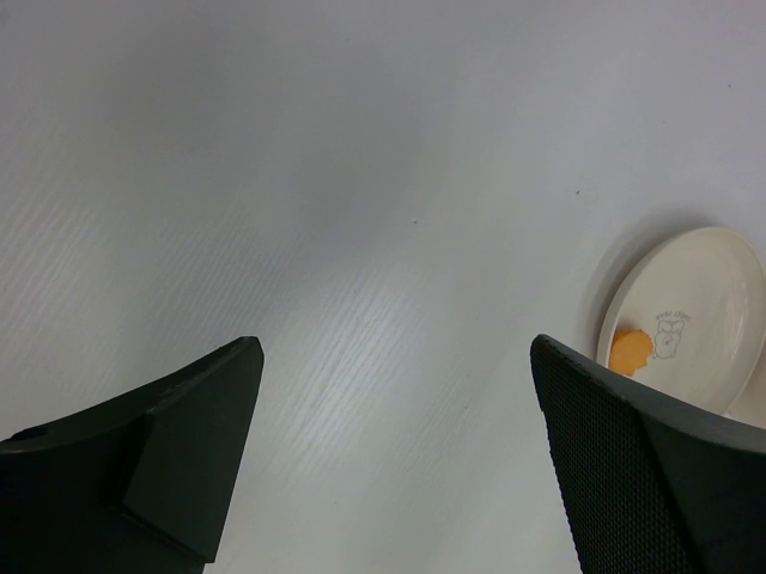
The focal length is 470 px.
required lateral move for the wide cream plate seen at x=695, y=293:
right
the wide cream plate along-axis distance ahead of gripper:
18.0 cm
